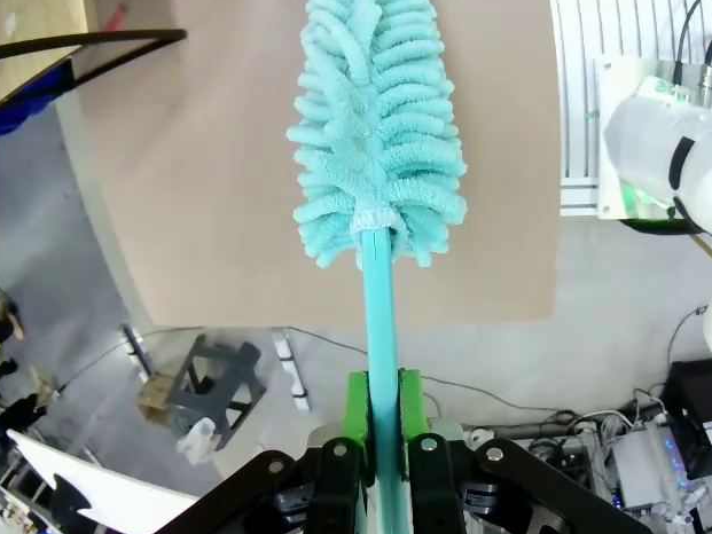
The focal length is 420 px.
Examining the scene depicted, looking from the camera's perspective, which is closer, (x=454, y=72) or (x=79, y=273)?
(x=454, y=72)

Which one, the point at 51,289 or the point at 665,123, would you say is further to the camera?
the point at 51,289

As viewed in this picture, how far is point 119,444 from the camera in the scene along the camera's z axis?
104.92 inches

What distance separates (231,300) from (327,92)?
469mm

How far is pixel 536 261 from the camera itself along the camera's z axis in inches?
17.98

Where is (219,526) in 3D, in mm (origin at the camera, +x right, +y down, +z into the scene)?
(-33, 63, 83)

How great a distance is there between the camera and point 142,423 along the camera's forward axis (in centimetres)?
242.2

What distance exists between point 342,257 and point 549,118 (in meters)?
0.285

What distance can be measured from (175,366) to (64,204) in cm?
103.3

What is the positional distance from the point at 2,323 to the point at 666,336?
3989mm

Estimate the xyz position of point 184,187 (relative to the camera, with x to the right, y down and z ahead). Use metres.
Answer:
(-0.220, -0.103, 0.497)

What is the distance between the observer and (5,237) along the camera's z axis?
193.7 cm

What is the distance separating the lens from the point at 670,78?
41.3cm

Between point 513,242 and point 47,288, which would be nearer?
point 513,242

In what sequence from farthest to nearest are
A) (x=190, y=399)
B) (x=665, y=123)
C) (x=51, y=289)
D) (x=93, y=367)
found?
(x=93, y=367), (x=51, y=289), (x=190, y=399), (x=665, y=123)

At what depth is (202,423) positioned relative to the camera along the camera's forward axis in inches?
57.73

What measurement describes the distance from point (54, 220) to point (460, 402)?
7.221 feet

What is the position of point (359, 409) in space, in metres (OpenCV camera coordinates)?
(0.001, 0.046, 0.129)

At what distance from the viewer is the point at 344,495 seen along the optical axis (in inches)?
3.58

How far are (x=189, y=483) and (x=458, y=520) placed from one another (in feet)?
10.797

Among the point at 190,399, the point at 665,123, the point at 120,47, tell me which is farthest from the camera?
the point at 190,399

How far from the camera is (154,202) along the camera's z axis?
0.516 metres

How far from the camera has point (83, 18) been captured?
254 mm
